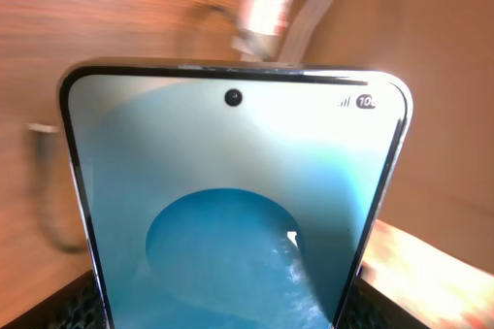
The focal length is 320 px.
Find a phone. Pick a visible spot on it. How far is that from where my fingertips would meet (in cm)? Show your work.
Where the fingertips would meet: at (220, 287), depth ≈ 9.5 cm
Phone: at (235, 154), depth ≈ 7.1 cm
Ahead = object depth - fingertip depth = 7.1 - 9.5 = -2.4 cm
Right of the fingertips ≈ 0.4 cm
Down from the fingertips ≈ -3.8 cm
Distance = √(ahead² + right² + down²) = √((-2.4)² + 0.4² + (-3.8)²) = 4.5 cm
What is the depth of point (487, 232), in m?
0.709
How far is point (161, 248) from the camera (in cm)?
8.3
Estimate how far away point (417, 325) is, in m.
0.063
